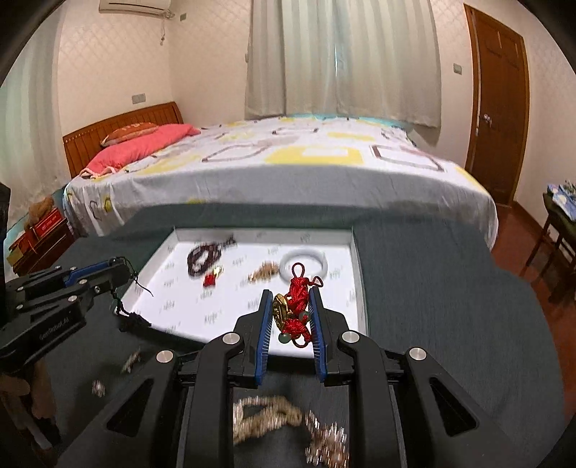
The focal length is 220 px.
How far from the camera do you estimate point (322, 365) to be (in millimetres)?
64

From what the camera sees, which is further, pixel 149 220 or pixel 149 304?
pixel 149 220

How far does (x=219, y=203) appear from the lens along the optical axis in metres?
0.55

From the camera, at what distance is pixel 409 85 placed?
1.21m

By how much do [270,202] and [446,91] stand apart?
187.5 centimetres

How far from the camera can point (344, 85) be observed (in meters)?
1.37

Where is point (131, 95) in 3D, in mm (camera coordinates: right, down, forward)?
(-1415, -1291, 1232)

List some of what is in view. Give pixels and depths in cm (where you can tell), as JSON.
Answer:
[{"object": "pearl necklace", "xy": [266, 418]}, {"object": "small red charm", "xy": [211, 279], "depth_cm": 29.6}, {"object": "tray", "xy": [355, 259], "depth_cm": 29.6}, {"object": "red knotted charm", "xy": [297, 306], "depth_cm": 11.3}]

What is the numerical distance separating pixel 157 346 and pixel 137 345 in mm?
34

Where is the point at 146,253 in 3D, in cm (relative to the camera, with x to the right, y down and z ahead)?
(-29.1, 2.6, 37.4)

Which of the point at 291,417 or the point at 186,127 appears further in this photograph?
the point at 186,127

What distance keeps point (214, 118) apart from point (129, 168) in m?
1.29

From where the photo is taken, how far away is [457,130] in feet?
4.38

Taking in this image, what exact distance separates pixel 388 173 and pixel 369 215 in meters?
0.11

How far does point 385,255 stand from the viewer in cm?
33.8

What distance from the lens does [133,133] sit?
1053 millimetres

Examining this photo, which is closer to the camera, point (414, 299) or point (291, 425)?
point (291, 425)

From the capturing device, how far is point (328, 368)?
0.06 meters
